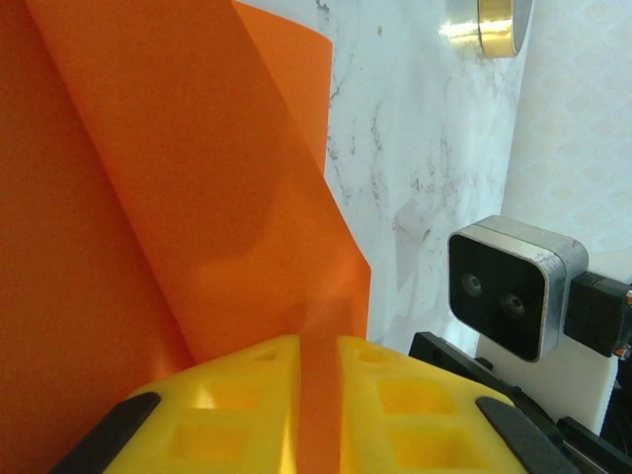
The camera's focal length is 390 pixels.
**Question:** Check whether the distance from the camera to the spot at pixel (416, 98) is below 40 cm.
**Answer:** yep

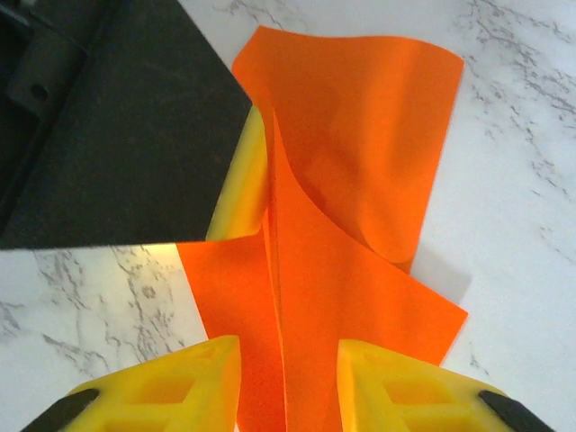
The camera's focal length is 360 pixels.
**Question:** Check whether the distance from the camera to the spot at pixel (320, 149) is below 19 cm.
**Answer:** yep

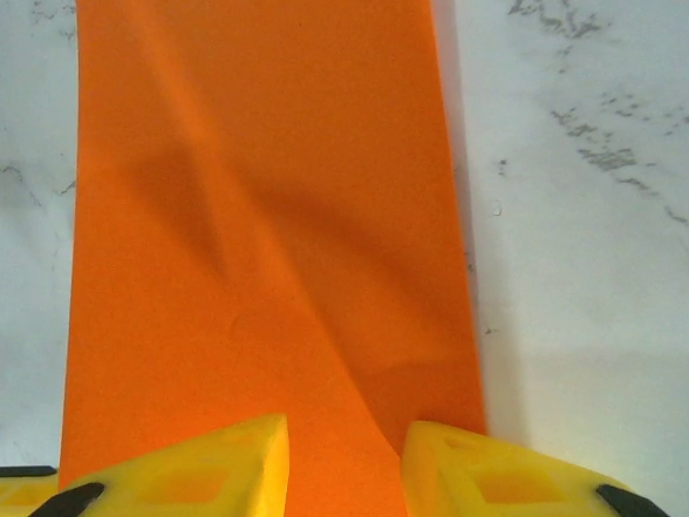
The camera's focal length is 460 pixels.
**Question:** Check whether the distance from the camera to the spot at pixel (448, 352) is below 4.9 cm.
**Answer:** nope

